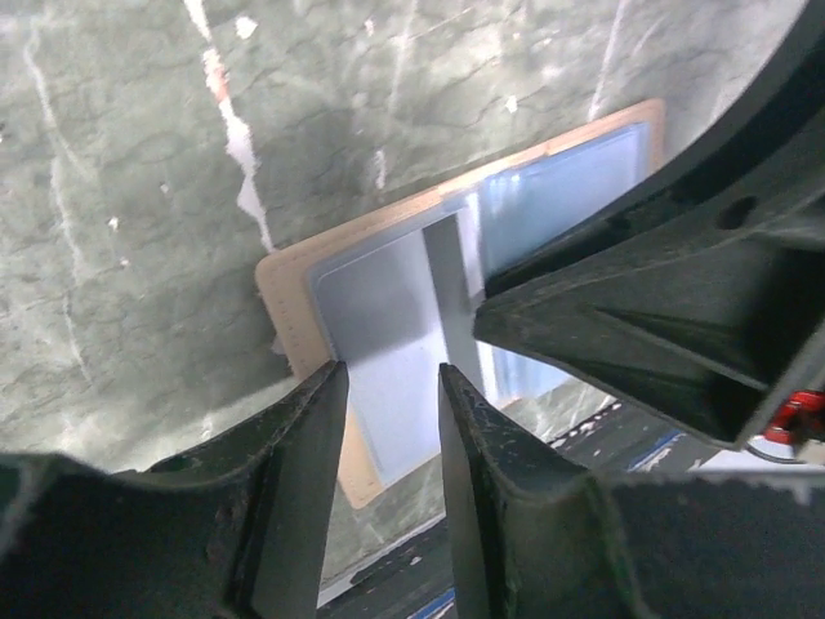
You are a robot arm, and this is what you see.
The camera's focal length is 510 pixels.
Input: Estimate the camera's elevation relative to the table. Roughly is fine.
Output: approximately 5 inches
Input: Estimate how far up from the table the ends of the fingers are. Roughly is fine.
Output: approximately 1 inch
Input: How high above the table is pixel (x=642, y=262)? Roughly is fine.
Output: approximately 2 inches
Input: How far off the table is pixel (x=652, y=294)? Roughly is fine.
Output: approximately 2 inches
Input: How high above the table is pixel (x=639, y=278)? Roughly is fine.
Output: approximately 2 inches
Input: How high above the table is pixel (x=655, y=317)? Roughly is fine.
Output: approximately 2 inches
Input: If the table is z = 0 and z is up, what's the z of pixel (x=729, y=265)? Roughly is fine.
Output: approximately 3 inches
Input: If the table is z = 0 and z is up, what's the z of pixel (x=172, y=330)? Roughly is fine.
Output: approximately 0 inches
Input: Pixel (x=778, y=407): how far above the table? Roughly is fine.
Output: approximately 4 inches
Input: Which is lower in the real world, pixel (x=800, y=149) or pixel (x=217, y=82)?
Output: pixel (x=217, y=82)
